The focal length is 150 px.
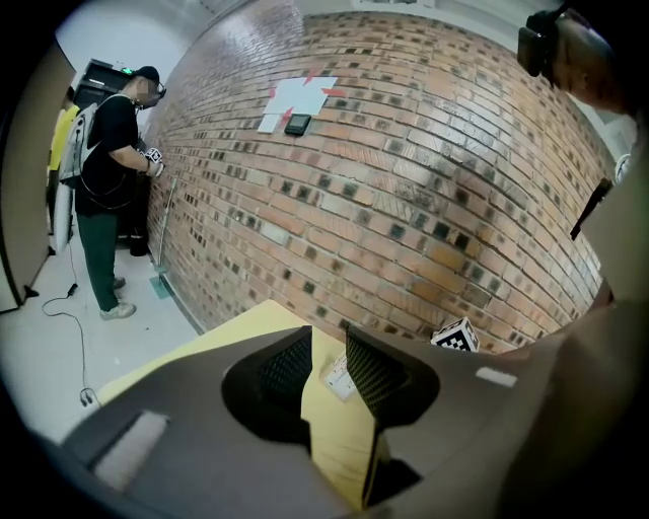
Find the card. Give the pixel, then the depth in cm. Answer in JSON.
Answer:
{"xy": [337, 378], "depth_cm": 34.0}

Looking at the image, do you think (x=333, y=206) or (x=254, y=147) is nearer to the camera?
(x=333, y=206)

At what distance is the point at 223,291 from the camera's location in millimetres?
723

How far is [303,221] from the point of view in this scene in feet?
1.705

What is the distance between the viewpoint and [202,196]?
2.309 feet

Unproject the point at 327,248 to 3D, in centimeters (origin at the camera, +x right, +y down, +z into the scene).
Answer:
(0.5, -2.6, 50.5)

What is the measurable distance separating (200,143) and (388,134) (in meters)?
1.112

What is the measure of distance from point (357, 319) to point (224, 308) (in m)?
0.722

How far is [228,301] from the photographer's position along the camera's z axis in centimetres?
71.8

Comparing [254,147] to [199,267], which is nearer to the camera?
[254,147]

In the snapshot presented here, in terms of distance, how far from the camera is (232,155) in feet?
1.953

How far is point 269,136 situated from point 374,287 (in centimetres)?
72.0

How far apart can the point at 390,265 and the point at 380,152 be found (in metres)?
0.353

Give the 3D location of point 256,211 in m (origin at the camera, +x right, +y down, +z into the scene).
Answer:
(-0.285, -0.186, 0.582)

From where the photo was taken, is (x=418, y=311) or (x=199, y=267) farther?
(x=199, y=267)

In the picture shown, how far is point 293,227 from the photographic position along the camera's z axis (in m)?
0.535

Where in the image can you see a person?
[106, 182]

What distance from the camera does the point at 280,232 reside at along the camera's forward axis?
55.6cm

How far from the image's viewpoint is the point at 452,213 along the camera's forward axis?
36.4 cm
